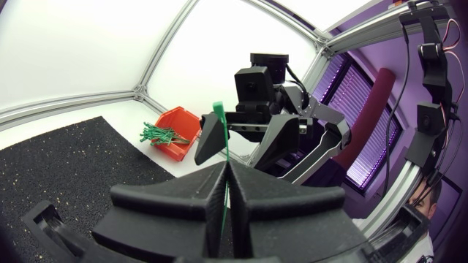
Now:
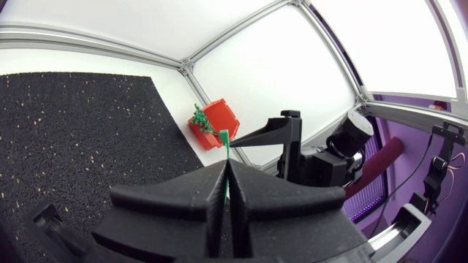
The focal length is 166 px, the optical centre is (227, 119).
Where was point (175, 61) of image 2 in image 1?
[126, 92]
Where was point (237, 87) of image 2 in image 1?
[192, 89]
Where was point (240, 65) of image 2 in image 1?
[186, 67]
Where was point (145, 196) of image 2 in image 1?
on the gripper
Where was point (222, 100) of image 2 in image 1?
[180, 108]
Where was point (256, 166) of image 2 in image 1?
[245, 157]
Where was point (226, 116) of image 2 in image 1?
[190, 121]
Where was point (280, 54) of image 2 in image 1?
[218, 39]
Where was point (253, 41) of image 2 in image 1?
[188, 40]
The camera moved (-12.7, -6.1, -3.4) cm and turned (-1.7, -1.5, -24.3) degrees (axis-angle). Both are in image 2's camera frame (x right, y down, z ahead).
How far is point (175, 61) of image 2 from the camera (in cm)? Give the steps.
In image 1: (126, 92)
Lens distortion: too large to triangulate
Depth ≈ 75.1 cm
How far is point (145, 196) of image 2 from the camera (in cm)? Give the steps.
In image 1: it moves with the camera, so can't triangulate
Depth ≈ 3.8 cm
